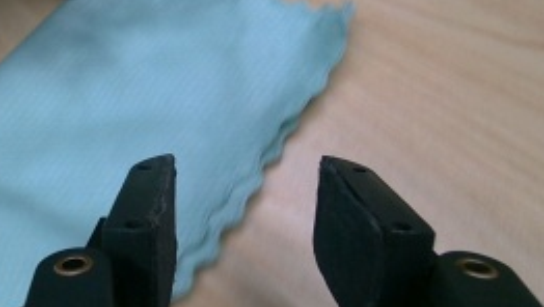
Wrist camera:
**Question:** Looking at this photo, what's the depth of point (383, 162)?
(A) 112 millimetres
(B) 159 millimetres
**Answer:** B

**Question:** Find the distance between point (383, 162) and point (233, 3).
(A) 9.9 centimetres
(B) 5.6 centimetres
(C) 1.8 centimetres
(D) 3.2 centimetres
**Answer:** A

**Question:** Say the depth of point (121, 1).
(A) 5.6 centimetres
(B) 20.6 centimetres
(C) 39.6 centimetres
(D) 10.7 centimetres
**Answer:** B

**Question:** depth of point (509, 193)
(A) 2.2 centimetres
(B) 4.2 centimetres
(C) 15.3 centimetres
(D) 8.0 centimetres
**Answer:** C

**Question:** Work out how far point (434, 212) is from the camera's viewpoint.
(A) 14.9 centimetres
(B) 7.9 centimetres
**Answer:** A

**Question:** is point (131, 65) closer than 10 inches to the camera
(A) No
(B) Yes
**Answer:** B

